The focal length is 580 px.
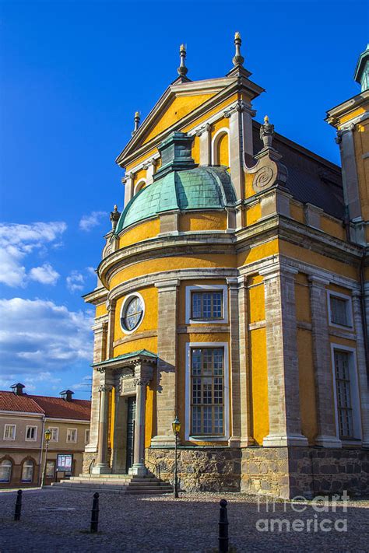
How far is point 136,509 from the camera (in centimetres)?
1598

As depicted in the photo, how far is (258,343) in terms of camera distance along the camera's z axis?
901 inches

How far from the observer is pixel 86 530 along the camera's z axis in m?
12.1

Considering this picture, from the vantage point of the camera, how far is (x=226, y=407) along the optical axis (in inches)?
904

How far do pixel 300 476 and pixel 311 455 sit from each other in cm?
99

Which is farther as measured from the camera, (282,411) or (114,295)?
(114,295)

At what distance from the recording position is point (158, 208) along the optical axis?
26922mm

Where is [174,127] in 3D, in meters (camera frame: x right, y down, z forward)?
(-0.53, -8.11, 31.67)

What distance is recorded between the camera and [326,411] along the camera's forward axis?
22.3m

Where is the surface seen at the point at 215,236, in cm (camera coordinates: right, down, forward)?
(130, -168, 2472)

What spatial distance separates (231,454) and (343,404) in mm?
5409

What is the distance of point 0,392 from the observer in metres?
58.4

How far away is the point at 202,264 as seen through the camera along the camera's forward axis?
2472cm

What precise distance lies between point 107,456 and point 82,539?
15.2 meters

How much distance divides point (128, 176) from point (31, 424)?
31.2m

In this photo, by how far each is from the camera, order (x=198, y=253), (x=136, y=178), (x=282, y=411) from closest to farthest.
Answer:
(x=282, y=411)
(x=198, y=253)
(x=136, y=178)

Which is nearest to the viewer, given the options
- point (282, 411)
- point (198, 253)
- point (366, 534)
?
point (366, 534)

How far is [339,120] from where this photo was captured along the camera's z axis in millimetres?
30344

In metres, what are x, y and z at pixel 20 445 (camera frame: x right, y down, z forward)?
(-15.27, 15.74, 54.41)

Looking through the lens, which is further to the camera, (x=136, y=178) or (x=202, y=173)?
(x=136, y=178)

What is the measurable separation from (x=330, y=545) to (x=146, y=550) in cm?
336

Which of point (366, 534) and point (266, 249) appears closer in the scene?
point (366, 534)

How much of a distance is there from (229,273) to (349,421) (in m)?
7.87
